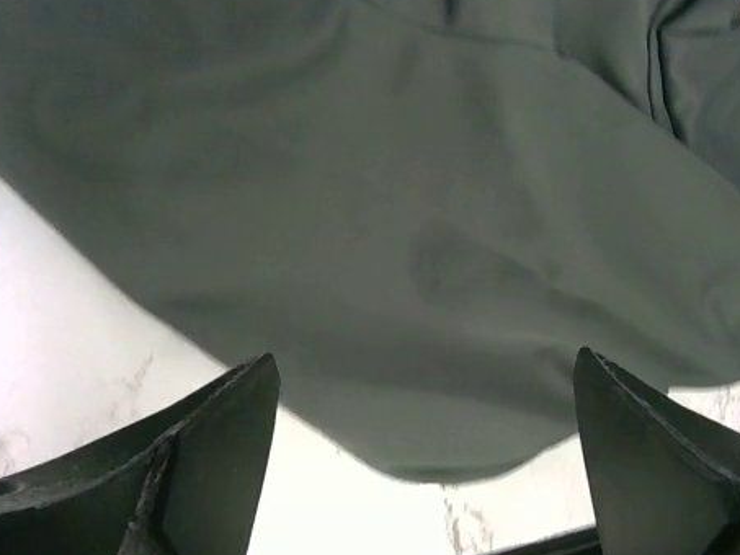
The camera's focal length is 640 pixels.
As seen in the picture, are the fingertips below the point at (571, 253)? Yes.
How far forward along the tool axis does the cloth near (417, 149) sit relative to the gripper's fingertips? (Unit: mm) Approx. 110mm.
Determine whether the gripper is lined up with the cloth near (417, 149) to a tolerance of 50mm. yes
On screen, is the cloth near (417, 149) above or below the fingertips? Above.
